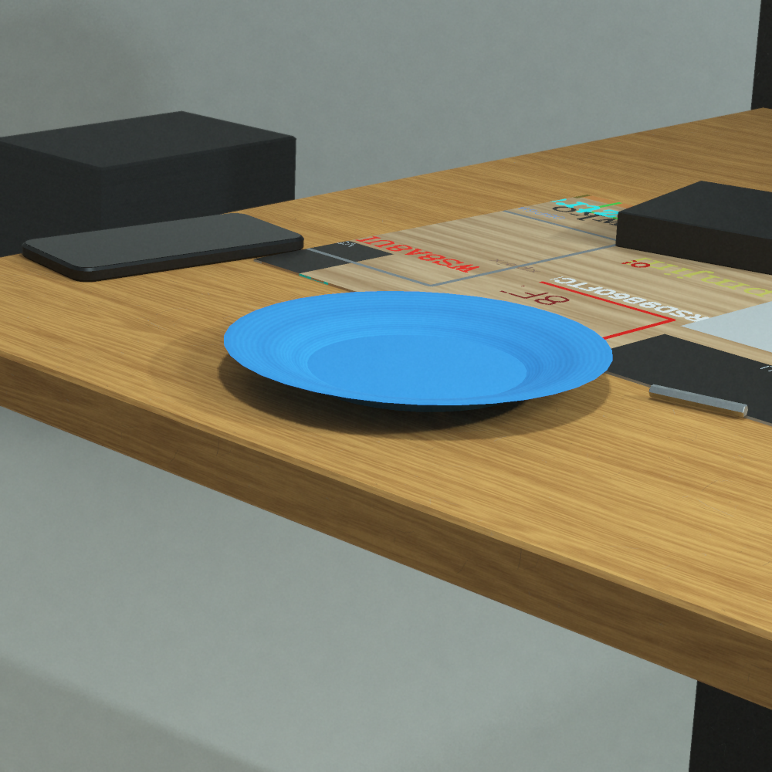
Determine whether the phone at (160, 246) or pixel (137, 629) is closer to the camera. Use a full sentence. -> In the depth comparison of the phone at (160, 246) and pixel (137, 629), the closer one is the phone at (160, 246).
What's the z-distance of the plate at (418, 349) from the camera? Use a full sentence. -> The camera sees the plate at (418, 349) at a depth of 1.002 meters.
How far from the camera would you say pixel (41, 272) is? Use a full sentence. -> Pixel (41, 272) is at a depth of 1.130 meters.
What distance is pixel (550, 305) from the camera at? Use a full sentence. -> From the viewpoint of this photo, pixel (550, 305) is 1.102 meters away.
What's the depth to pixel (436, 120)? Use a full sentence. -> The distance from the camera to pixel (436, 120) is 4.325 meters.
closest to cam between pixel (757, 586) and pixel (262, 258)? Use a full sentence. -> Weighing pixel (757, 586) against pixel (262, 258) for camera distance, the nearer is pixel (757, 586).
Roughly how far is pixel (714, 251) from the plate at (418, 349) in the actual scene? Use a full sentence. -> The distance from pixel (714, 251) to the plate at (418, 349) is 0.269 meters.
